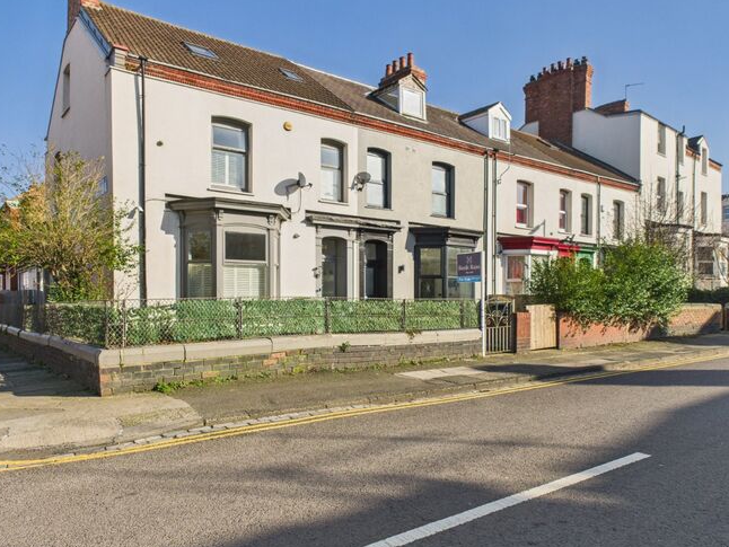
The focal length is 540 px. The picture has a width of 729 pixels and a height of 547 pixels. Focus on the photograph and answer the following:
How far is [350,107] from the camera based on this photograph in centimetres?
1763

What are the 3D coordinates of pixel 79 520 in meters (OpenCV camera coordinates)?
(-2.25, 1.96, 4.14)

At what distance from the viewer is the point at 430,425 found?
280 inches

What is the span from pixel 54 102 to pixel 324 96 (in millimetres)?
10244

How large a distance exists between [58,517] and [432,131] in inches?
701

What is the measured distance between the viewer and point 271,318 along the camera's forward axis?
10.9 metres

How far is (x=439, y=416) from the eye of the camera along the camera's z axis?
768cm

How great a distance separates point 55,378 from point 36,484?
6.68 metres

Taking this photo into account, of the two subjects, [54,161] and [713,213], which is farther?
[713,213]

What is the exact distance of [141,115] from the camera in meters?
13.6

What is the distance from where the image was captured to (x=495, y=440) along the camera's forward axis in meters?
6.29

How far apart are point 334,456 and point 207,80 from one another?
12009mm

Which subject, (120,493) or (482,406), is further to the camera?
(482,406)

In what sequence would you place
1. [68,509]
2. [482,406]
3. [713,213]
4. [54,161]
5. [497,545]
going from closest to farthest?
[497,545] < [68,509] < [482,406] < [54,161] < [713,213]

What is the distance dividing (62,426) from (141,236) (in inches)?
291

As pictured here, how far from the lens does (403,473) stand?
16.8 feet

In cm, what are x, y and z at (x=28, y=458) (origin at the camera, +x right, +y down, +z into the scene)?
(-372, 206, 585)

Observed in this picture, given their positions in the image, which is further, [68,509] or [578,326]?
[578,326]

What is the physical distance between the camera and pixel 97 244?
1216 cm

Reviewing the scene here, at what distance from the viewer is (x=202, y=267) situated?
1413cm

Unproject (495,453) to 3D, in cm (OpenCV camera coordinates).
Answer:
(143, 197, 572)

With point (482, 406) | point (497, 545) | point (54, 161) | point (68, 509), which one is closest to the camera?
point (497, 545)

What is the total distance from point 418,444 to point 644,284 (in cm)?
1525
